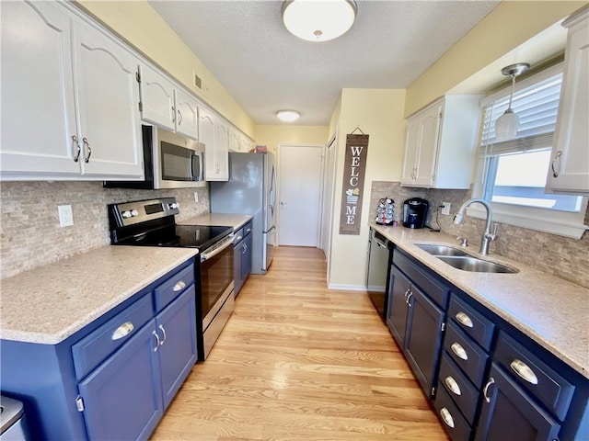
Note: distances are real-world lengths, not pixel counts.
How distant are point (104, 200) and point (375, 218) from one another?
104 inches

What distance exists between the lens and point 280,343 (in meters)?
2.09

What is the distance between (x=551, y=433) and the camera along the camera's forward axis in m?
0.75

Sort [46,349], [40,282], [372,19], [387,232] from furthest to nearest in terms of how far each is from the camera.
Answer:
[387,232], [372,19], [40,282], [46,349]

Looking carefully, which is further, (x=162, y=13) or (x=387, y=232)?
(x=387, y=232)

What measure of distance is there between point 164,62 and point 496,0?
216 cm

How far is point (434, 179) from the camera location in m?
2.17

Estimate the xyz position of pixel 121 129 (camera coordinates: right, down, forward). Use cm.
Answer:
(-97, -51, 135)

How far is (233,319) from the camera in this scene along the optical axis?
7.95 feet

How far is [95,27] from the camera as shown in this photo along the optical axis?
119cm

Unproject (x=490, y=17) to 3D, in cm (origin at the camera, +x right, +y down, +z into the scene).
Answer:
(124, -128, 154)

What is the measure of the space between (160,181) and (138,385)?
1.15 metres

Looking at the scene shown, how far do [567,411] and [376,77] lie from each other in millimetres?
2729

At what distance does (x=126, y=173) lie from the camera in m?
1.39

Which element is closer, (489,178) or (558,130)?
(558,130)

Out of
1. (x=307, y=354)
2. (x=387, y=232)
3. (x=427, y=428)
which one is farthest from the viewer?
(x=387, y=232)

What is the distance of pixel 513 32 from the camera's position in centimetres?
137

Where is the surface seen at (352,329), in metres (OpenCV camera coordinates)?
(0.56, 1.04, 2.33)

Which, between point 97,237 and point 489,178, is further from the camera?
point 489,178

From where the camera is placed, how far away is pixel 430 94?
225cm

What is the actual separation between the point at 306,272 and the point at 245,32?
9.74ft

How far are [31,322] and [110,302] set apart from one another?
0.20 meters

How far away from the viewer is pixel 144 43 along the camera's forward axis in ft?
5.03
